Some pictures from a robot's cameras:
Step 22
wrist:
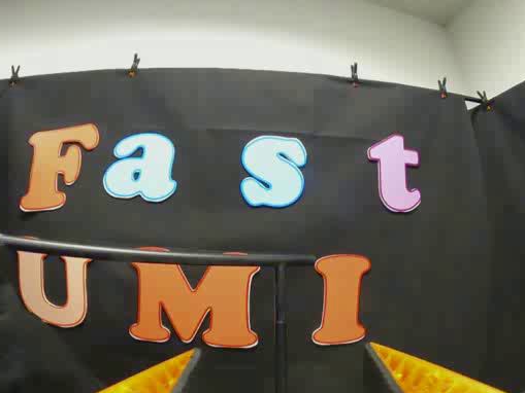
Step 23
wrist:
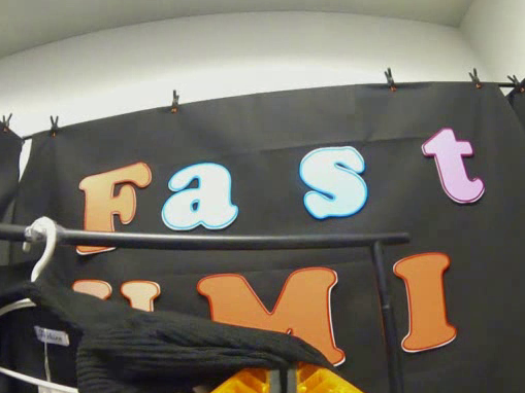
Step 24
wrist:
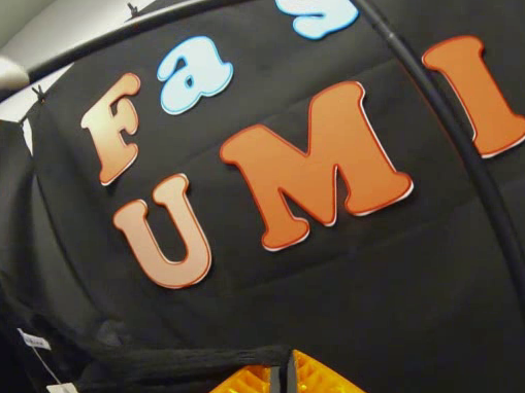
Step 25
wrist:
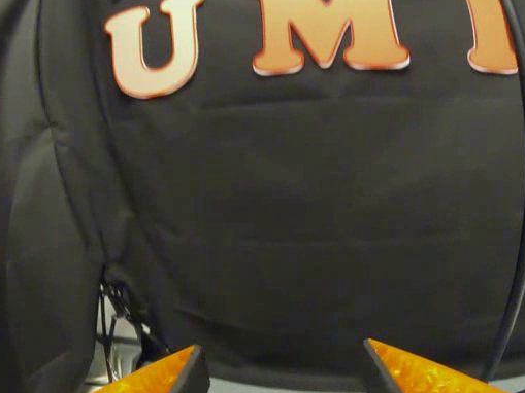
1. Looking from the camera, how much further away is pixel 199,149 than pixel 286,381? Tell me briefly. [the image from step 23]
Roughly 37.7 inches farther from the camera.
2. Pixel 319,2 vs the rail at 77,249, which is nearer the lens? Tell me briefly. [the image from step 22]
That's the rail at 77,249.
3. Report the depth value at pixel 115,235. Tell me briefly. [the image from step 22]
35.4 inches, roughly.
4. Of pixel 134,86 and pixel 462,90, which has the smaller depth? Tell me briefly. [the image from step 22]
That's pixel 134,86.
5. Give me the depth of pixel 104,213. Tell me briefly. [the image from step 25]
Around 39.1 inches.
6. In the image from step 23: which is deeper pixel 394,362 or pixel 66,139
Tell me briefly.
Farther: pixel 66,139
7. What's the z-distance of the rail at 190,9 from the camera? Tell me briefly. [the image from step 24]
Approximately 9.4 inches.
